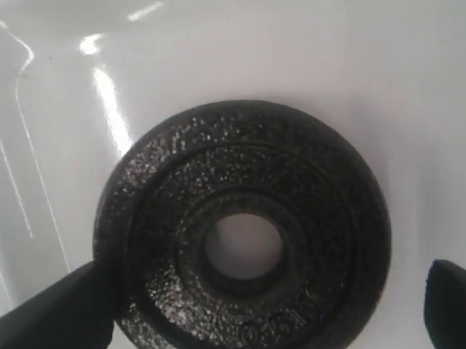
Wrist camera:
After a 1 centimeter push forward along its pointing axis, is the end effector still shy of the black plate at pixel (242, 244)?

yes

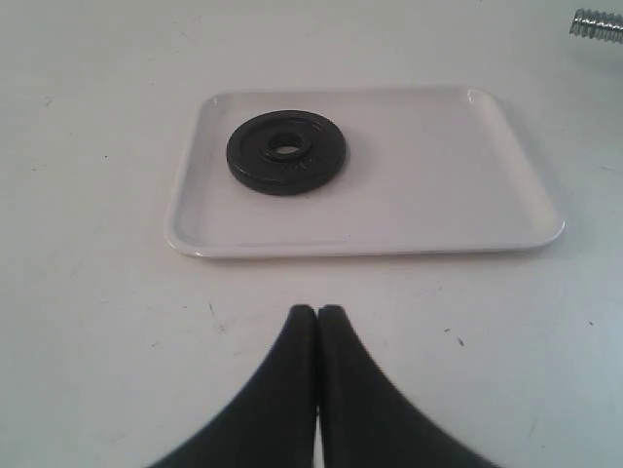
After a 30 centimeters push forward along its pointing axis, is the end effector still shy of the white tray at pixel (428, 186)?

no

